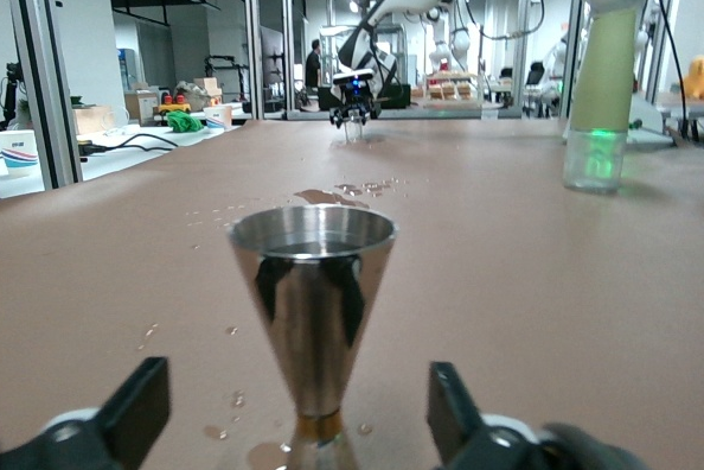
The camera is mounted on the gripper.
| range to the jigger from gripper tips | 6.1 centimeters. |
